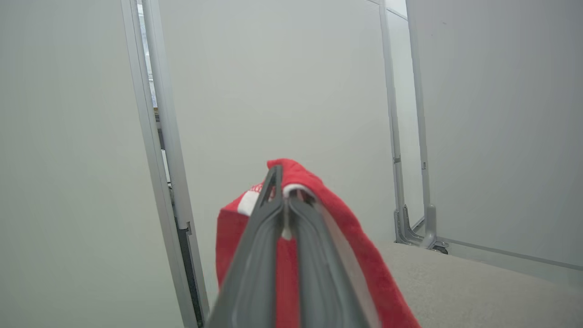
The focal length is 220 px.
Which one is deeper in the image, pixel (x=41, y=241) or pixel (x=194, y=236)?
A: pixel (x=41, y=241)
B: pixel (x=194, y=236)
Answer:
B
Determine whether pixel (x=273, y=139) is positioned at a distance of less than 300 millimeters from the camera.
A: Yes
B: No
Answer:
B
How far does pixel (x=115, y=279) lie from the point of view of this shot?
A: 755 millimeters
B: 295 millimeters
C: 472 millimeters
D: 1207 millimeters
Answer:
C
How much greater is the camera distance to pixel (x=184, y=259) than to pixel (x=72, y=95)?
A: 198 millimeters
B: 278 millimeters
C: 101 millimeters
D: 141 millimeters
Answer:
D
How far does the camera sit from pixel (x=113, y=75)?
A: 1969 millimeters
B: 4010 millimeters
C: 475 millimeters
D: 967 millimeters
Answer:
C
